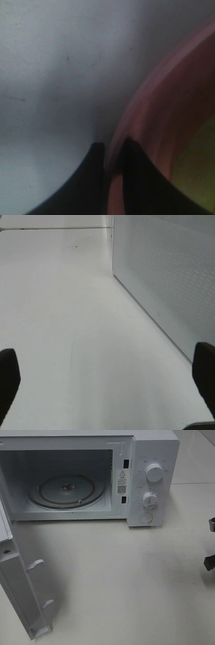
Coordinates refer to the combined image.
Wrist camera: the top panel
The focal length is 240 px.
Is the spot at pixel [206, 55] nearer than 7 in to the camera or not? Yes
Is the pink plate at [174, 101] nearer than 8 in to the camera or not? Yes
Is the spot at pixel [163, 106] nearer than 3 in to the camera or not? No
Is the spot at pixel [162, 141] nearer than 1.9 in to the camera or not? No
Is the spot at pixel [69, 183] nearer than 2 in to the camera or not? No
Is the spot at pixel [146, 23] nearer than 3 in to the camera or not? No
